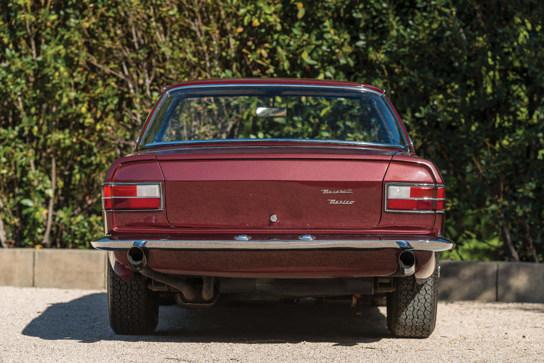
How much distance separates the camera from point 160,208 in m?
7.16

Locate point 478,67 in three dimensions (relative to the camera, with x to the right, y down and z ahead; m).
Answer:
(2.07, -1.14, 13.27)

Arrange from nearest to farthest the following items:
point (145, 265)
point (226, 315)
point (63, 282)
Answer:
point (145, 265) < point (226, 315) < point (63, 282)

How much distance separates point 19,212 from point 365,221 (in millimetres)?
8661

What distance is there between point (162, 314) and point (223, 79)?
2.49 metres

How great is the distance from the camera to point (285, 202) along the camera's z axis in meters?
7.12

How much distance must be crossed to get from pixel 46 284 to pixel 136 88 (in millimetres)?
2667

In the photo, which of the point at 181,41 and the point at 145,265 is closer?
the point at 145,265

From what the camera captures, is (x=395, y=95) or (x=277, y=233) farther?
(x=395, y=95)

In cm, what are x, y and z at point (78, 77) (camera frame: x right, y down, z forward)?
(-209, -112, 1425)

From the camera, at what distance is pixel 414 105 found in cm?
1391

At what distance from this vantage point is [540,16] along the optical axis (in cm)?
1287

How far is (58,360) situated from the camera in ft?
23.4

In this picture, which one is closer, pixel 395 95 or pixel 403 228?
pixel 403 228

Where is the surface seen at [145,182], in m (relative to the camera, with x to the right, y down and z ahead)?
(-0.68, 0.01, 7.15)

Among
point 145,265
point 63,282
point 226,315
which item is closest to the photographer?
point 145,265

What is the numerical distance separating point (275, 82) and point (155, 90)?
20.4 feet

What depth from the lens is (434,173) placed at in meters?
7.22

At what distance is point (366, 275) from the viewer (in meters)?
7.07

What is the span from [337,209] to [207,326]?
2857 millimetres

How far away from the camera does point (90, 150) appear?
14.8 meters

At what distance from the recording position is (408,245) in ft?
22.4

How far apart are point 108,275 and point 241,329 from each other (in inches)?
58.4
